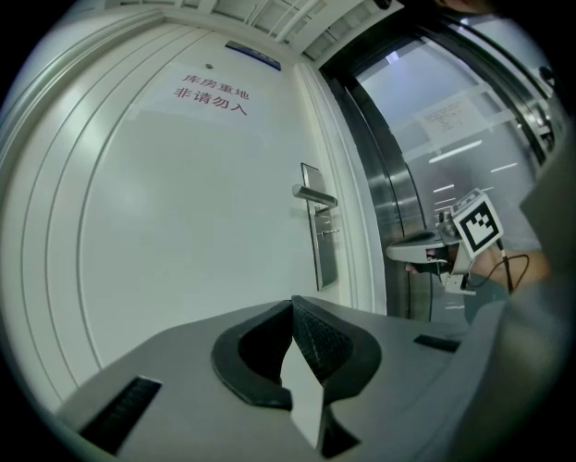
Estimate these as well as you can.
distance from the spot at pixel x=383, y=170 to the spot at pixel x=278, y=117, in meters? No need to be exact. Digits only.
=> 0.55
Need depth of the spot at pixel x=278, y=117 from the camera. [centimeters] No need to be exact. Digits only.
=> 35
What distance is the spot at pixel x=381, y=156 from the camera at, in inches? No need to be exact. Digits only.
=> 24
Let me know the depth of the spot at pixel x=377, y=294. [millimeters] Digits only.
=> 436
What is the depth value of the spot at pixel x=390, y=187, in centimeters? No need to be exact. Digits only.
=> 58
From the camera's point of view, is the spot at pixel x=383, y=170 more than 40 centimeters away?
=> Yes.
